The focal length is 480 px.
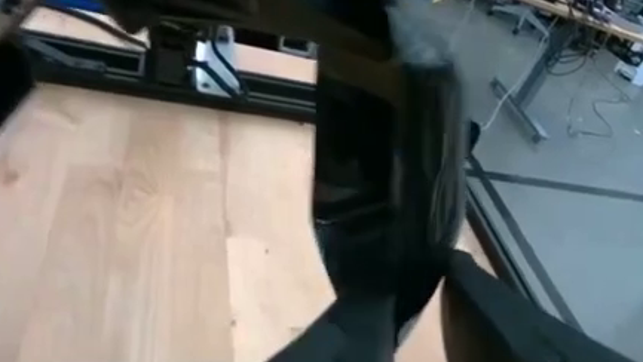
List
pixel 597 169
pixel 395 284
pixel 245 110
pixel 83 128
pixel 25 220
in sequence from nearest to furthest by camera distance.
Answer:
pixel 395 284 < pixel 25 220 < pixel 83 128 < pixel 245 110 < pixel 597 169

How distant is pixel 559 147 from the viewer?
115.27 inches

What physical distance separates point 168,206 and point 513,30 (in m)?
4.782

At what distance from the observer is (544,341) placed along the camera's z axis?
62 millimetres

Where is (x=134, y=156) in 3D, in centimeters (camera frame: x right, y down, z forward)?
(-18.8, -2.5, 50.7)

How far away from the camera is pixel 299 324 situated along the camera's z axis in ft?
1.349

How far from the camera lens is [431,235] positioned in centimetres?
10.1

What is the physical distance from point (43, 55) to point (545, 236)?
2.131 metres

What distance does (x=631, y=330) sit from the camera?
5.990 ft

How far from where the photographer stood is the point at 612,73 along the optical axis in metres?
4.582

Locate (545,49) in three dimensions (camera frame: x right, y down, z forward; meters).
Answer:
(1.361, -0.797, 2.802)

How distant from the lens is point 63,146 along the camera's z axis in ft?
1.603

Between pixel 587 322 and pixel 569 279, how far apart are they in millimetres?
218

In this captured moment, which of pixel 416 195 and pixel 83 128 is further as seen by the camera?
pixel 83 128

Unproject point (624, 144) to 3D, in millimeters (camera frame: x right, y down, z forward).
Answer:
(2216, -268, 3309)

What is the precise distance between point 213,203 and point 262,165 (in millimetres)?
88

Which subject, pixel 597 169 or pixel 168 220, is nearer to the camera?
pixel 168 220

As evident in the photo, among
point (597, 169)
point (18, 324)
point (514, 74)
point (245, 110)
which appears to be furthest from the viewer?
point (514, 74)

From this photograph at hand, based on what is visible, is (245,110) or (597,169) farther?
(597,169)

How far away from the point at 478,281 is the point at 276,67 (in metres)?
0.667

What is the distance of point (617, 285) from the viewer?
202.7cm

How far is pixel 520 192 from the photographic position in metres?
2.375

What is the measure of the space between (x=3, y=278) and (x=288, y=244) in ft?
0.746
